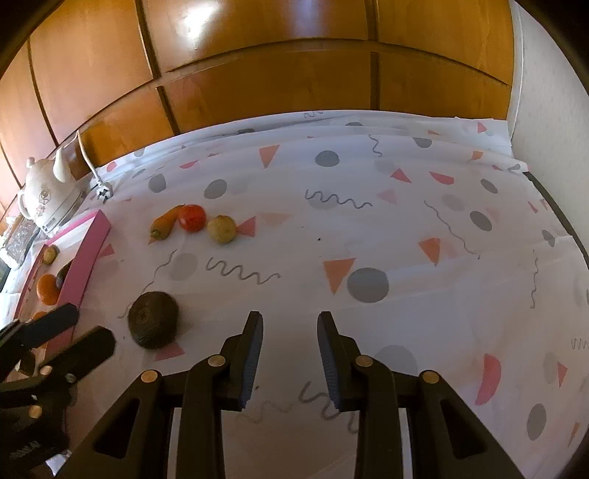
Q1. With the dark round fruit located at (x=154, y=311) as the destination, does the small carrot travel closer to the camera or farther from the camera?
A1. Closer.

Q2. Which horizontal direction must the dark round fruit located at (x=154, y=311) itself travel to be centred in the picture?
A2. Right.

Q3. Is the small tan-yellow fruit located at (x=221, y=228) narrow enough to fit between gripper fingers that open to 0.013 meters? Answer yes or no.
A3. No.

Q4. Within the camera frame, is the small carrot situated up or down from the dark round fruit located at (x=154, y=311)?
A4. Up.

